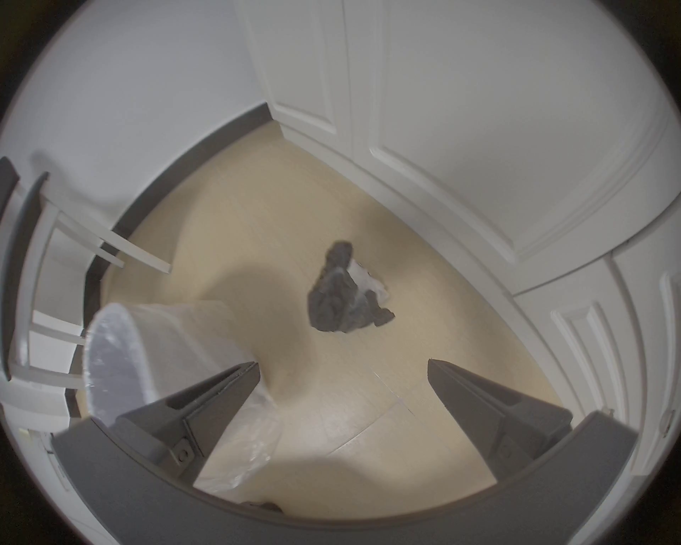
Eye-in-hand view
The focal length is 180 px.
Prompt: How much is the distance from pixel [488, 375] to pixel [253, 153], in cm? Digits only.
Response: 92.0

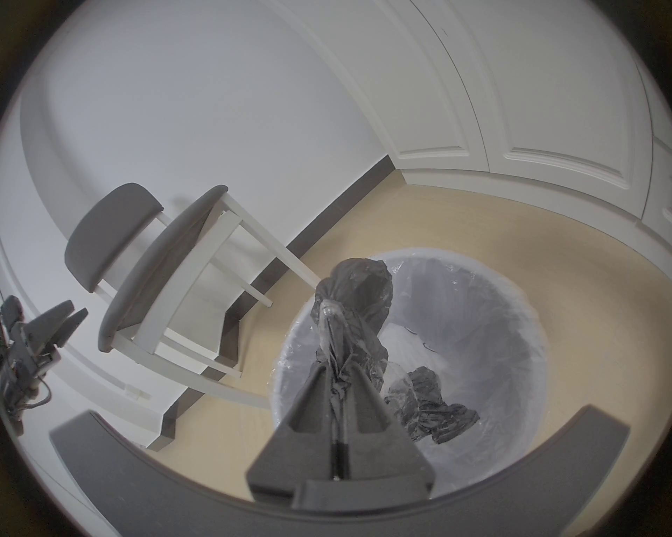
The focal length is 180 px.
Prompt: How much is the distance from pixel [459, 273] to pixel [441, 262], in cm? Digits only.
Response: 1.9

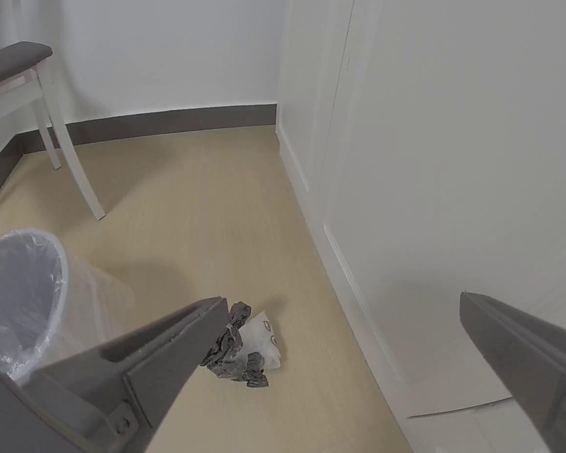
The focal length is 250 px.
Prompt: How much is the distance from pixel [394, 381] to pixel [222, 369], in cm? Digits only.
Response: 24.3

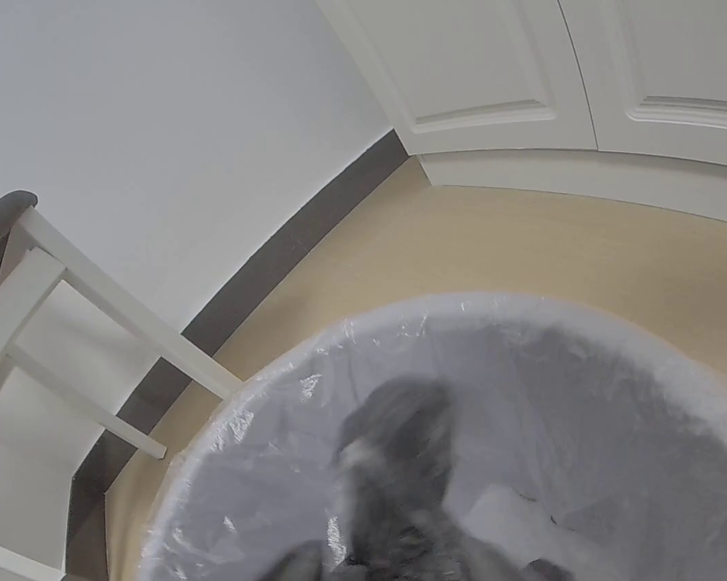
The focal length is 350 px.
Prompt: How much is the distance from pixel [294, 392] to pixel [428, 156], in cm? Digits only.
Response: 66.1

